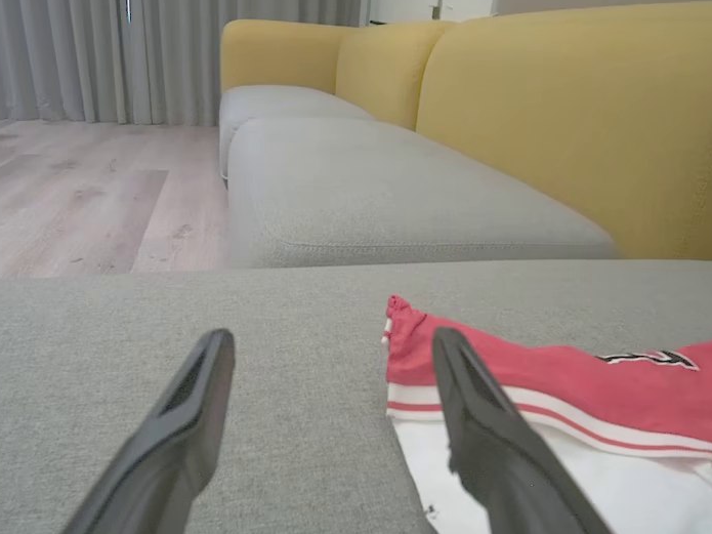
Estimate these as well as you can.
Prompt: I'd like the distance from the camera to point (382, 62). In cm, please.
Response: 197.3 cm

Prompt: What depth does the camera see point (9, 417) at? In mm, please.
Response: 230 mm

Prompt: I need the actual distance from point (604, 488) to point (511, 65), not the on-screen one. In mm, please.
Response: 1108 mm

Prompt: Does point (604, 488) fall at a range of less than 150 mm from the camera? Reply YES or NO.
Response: NO

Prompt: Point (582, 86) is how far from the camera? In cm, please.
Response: 91.7 cm

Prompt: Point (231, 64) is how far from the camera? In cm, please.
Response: 261.0 cm

